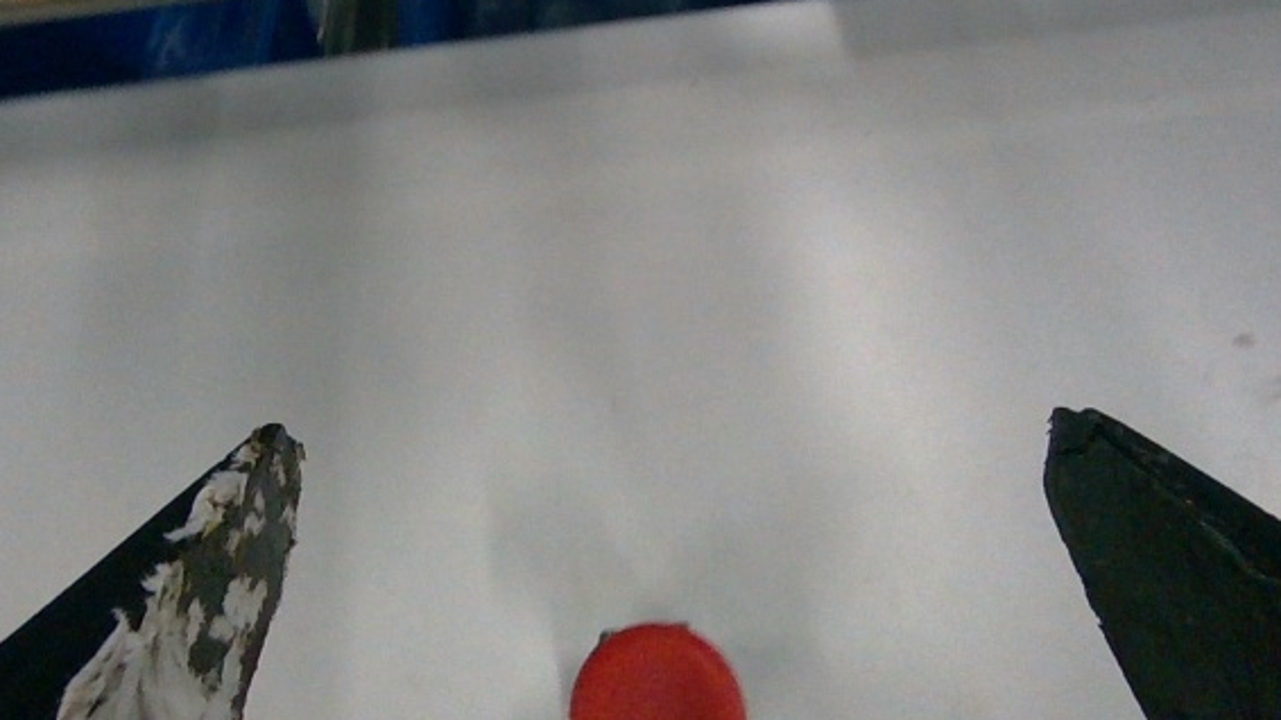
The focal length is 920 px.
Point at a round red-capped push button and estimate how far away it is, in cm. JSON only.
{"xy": [655, 703], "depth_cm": 19.3}
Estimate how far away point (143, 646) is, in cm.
7.1
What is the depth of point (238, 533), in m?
0.084
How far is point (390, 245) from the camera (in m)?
0.335
